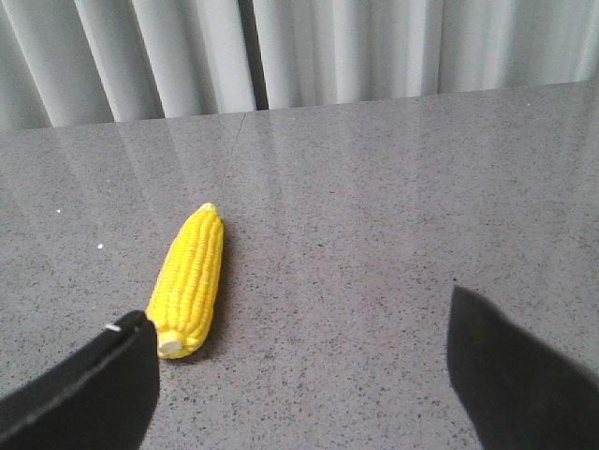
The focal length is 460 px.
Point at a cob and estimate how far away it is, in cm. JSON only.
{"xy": [180, 309], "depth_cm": 33.4}
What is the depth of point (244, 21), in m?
0.685
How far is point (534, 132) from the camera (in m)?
0.584
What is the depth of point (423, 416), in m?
0.295
